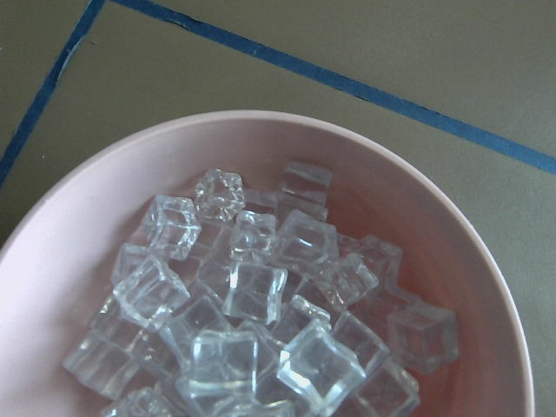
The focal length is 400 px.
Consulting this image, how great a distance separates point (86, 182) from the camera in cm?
15.7

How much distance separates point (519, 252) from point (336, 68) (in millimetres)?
161

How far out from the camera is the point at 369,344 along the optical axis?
17.7 centimetres

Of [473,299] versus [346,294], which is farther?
[346,294]

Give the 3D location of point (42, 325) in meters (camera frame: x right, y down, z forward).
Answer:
(-0.104, 0.052, 0.175)

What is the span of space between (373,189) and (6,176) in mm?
231

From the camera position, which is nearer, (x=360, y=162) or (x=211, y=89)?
(x=360, y=162)

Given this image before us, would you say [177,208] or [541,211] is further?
[541,211]

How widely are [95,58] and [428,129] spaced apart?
0.730 ft

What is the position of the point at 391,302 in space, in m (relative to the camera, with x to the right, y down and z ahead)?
(0.051, 0.044, 0.183)

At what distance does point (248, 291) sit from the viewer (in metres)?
0.180

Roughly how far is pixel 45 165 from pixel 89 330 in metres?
0.122

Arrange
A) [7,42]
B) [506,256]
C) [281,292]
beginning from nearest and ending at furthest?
[281,292] → [506,256] → [7,42]

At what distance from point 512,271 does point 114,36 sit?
0.967ft

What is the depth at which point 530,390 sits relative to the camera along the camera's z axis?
0.451 ft

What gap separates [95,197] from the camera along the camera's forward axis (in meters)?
0.168

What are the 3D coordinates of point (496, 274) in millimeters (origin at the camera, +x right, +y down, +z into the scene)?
(78, 24, 143)

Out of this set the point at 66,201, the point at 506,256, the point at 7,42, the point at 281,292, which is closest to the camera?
the point at 66,201

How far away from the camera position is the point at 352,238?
7.64 inches

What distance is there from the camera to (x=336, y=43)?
0.265 metres

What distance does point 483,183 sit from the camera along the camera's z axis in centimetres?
24.9

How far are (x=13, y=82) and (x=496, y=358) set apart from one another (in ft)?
1.035

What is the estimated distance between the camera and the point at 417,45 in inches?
10.37
